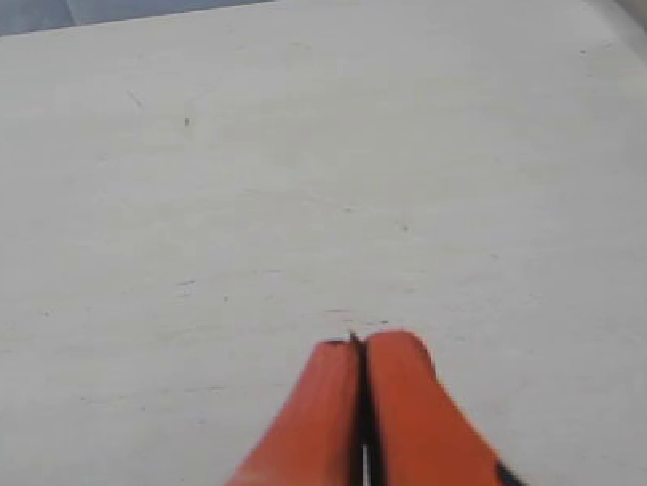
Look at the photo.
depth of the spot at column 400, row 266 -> ~0.384 m
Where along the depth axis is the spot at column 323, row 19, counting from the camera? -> ~0.605 m
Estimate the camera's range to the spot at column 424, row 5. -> ~0.605 m
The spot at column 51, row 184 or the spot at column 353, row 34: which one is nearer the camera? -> the spot at column 51, row 184
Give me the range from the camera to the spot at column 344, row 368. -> ~0.108 m
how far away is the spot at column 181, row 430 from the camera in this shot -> ~0.326 m
